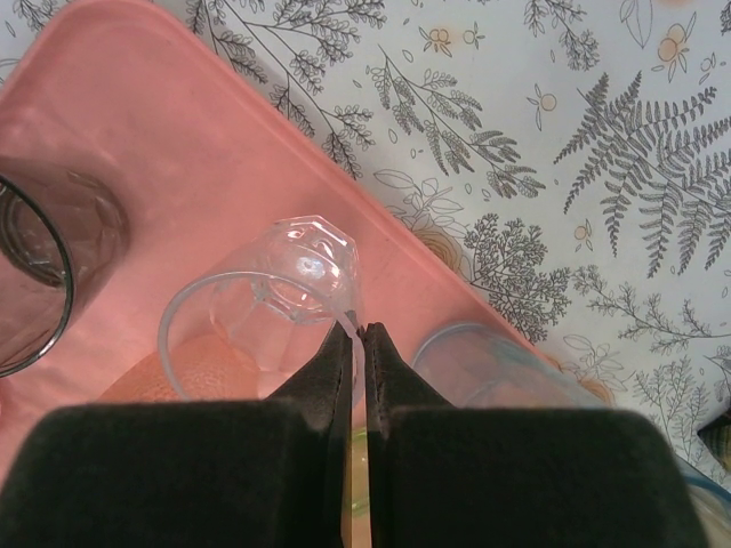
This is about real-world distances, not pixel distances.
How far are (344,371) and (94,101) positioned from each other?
0.580 ft

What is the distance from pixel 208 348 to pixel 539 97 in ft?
0.666

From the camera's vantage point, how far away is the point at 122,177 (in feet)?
0.671

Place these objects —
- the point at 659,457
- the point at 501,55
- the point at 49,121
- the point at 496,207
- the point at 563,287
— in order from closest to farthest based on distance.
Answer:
the point at 659,457 < the point at 49,121 < the point at 501,55 < the point at 496,207 < the point at 563,287

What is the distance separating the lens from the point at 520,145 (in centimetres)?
23.0

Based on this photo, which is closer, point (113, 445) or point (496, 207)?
point (113, 445)

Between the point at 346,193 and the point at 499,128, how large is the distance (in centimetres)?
8.4

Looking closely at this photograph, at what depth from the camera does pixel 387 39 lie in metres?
0.207

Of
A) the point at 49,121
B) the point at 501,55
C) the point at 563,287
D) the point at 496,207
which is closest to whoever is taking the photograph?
the point at 49,121

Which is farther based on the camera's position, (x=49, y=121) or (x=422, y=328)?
(x=422, y=328)

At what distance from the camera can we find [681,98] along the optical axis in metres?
0.235

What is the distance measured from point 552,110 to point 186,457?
0.242 m

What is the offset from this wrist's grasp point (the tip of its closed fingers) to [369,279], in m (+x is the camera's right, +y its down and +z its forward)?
(0.003, -0.015, 0.087)

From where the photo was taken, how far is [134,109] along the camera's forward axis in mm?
197

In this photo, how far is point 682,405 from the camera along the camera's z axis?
0.297m

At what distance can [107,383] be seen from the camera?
232 mm

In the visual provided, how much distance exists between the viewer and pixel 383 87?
0.213m

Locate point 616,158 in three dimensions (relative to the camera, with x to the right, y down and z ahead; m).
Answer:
(0.134, -0.061, 0.240)

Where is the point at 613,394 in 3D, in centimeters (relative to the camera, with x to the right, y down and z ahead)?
(15.8, 7.8, 28.6)

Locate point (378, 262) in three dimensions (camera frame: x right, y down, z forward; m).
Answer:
(0.006, -0.005, 0.234)

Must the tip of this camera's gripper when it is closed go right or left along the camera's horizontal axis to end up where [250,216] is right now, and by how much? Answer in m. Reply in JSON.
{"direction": "left", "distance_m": 0.055}

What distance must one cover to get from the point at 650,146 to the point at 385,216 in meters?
0.151

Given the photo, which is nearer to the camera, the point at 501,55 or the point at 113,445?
the point at 113,445

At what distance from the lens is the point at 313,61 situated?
20.5cm

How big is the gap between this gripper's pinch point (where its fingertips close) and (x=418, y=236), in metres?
0.099

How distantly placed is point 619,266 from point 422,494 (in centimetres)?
26.9

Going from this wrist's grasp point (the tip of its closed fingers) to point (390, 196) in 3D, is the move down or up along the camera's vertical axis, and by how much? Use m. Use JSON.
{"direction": "up", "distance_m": 0.057}
